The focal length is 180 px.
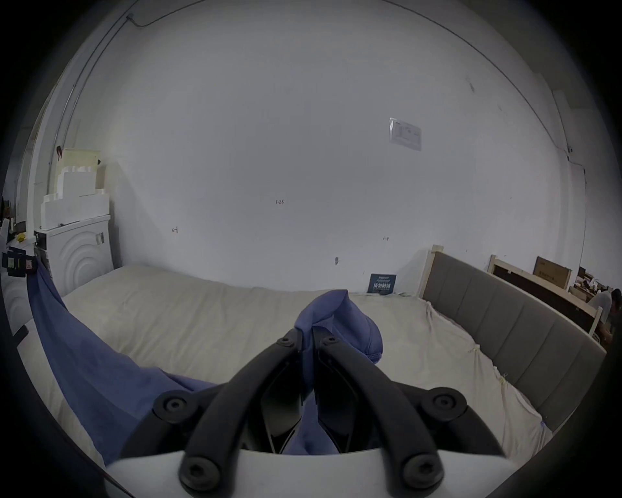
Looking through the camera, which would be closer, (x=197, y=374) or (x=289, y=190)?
(x=197, y=374)

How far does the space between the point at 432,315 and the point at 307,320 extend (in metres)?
0.902

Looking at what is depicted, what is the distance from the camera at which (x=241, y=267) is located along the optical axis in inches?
39.13

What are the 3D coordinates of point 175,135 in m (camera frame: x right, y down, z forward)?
(-0.834, -0.696, 0.780)

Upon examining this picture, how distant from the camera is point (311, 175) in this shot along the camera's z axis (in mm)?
900

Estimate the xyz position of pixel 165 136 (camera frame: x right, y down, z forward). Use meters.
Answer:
(-0.916, -0.708, 0.773)

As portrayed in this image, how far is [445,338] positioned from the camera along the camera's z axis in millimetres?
581

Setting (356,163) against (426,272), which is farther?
(426,272)

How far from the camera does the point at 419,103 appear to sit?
0.801m

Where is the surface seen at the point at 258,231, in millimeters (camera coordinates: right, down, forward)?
(-283, -97, 955)

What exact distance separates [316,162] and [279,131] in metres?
0.265

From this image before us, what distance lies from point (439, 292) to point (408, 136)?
2.999ft

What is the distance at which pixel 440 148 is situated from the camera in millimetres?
880

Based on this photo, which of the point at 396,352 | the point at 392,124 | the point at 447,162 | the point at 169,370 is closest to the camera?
the point at 169,370

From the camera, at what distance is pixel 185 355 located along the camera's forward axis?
415mm

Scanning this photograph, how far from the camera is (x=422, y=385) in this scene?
15.31 inches

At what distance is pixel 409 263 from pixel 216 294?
3.684 ft

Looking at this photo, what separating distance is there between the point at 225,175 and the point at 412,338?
1177 mm

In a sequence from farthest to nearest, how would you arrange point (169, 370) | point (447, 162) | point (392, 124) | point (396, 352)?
point (447, 162), point (392, 124), point (396, 352), point (169, 370)

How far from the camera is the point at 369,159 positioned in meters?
0.892

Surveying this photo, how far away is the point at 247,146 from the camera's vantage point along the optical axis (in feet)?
2.761

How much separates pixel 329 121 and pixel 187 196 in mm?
895

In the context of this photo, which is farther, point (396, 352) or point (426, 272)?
point (426, 272)
